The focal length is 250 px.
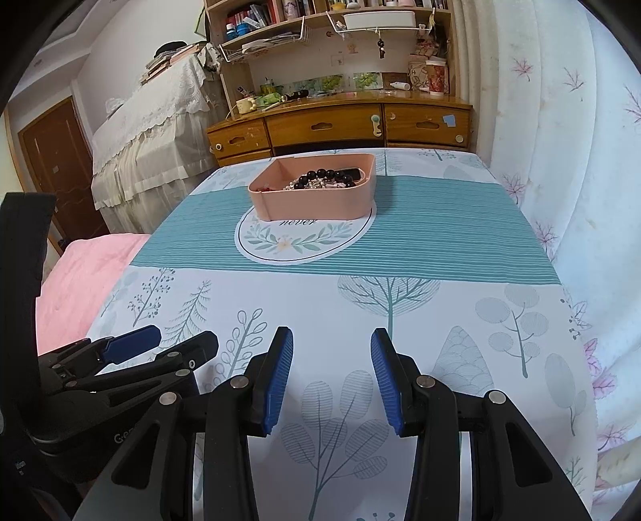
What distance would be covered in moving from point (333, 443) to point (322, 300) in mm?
130

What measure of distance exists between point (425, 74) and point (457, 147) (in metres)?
0.494

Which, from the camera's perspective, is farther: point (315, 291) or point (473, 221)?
point (473, 221)

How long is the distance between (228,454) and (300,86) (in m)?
1.609

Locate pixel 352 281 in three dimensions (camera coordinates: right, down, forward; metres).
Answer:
(0.022, 0.006, 0.243)

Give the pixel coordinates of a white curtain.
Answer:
[561,160]

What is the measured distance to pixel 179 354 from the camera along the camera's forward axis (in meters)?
0.109

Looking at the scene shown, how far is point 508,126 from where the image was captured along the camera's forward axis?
16.40 inches

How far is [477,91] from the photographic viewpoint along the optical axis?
1.931 feet

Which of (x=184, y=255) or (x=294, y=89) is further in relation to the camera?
(x=294, y=89)

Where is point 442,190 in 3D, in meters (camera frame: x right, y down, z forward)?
(0.173, -0.132, 0.339)

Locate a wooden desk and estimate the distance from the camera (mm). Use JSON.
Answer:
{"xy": [341, 120], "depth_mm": 819}

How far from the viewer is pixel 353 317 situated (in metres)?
0.216

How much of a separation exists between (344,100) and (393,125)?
0.683 feet

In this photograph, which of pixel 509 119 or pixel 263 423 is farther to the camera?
pixel 509 119

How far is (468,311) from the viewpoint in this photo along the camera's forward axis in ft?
0.650

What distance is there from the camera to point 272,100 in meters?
1.074

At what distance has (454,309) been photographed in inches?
7.97

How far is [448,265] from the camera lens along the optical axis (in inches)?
9.41
